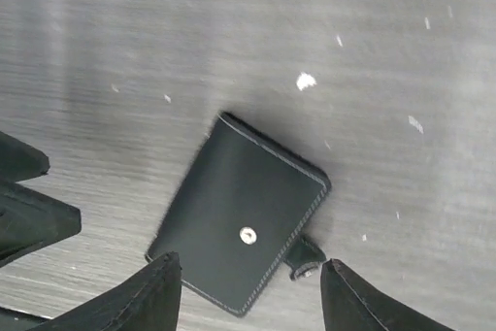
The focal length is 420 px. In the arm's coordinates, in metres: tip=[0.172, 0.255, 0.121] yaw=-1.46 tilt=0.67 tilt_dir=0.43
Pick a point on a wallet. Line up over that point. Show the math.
Wallet: pixel (251, 192)
Where the gripper would land: (294, 210)
Gap right in the image ≈ -0.024 m
Gap up in the image ≈ 0.009 m
Image right, in the arm's axes = (cos(yaw), sin(yaw)) = (cos(-1.46), sin(-1.46)) = (0.111, -0.994)
Image up, in the arm's axes = (-sin(yaw), cos(yaw)) = (0.994, 0.111)
Move = gap right · image right + gap up · image up = -0.024 · (0.111, -0.994) + 0.009 · (0.994, 0.111) = (0.006, 0.025) m
New position = tip + move = (0.172, 0.255) + (0.006, 0.025) = (0.178, 0.280) m
Distance to move = √(0.006² + 0.025²) = 0.026 m
Lined up already (within 0.02 m)? 0.026 ≥ 0.02, so no
